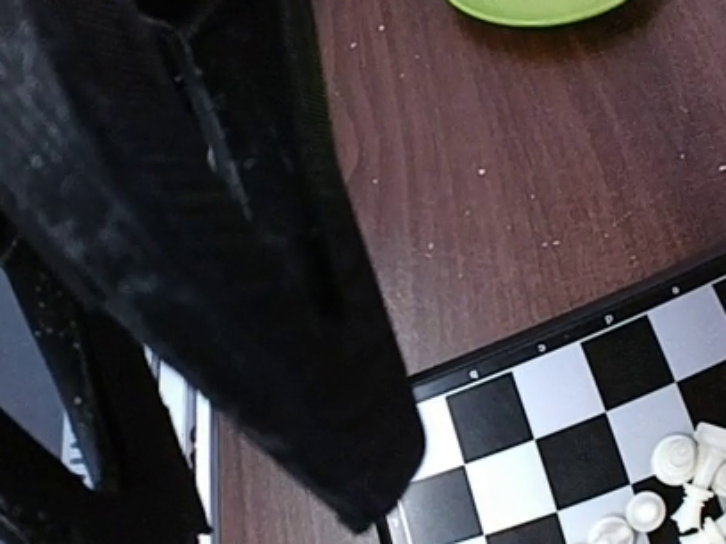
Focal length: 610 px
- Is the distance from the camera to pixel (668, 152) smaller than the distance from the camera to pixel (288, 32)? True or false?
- False.
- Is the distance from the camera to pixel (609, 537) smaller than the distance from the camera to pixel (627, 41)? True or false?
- True.
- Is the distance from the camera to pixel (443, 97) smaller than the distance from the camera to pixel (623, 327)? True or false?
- False.
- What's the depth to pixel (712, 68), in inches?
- 10.9 in.
